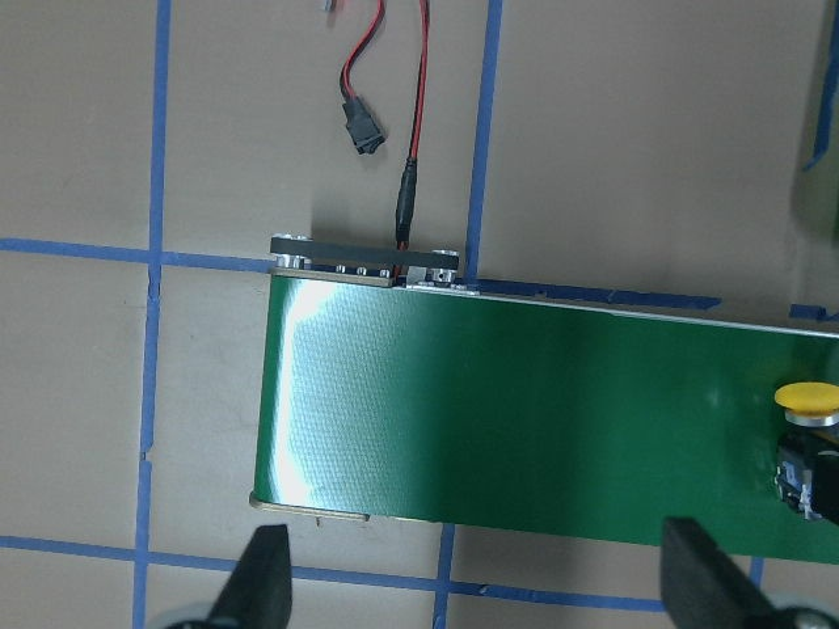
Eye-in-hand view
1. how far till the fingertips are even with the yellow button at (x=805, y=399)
about 21.1cm
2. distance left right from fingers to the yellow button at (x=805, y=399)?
right: 21.9cm
